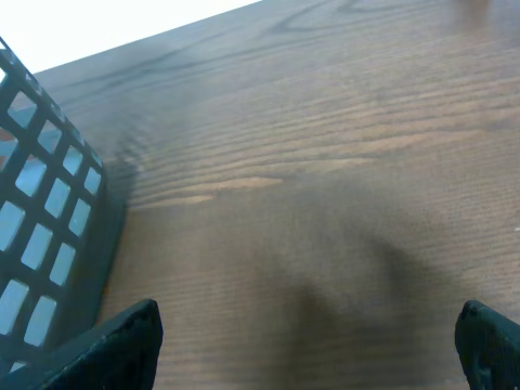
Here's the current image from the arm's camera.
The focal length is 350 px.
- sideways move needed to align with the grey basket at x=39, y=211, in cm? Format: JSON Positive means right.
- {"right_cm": -15.7}
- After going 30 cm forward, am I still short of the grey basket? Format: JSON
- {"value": false}
